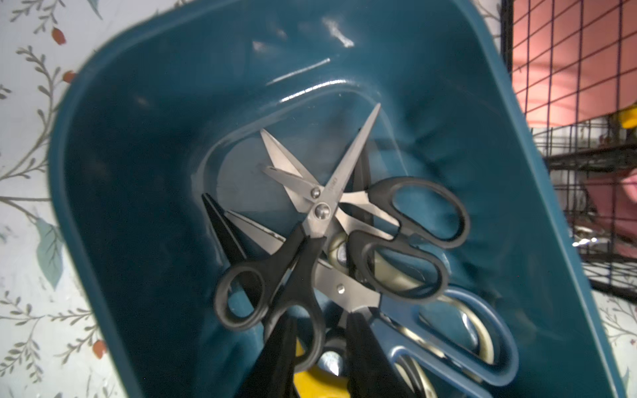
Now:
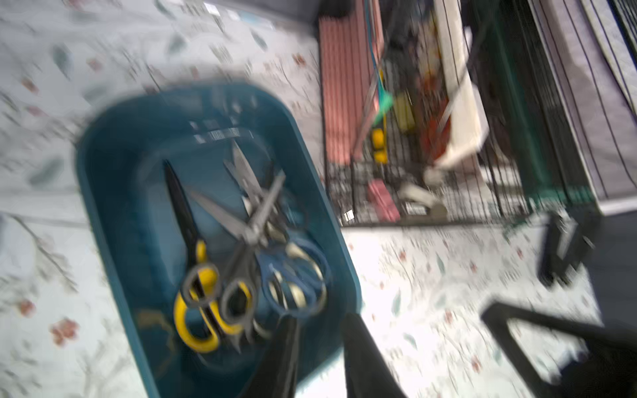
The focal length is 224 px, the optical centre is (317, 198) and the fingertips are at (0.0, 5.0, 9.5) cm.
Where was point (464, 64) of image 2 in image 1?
out of view
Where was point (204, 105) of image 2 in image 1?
[283, 28]
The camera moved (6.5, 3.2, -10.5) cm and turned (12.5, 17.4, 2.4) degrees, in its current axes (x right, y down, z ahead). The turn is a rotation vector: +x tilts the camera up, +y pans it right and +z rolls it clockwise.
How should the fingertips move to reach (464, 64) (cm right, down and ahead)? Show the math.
Same point in image 1: out of view, so can't triangulate
Depth: about 21.6 cm
Right of the camera: about 14.2 cm
Down from the camera: about -12.2 cm
Offset = (right, down, depth) - fingertips = (14.2, -12.2, 21.6) - (0.0, 5.0, 9.5) = (14.2, -17.2, 12.1) cm
Is that point where the fingertips would close? no
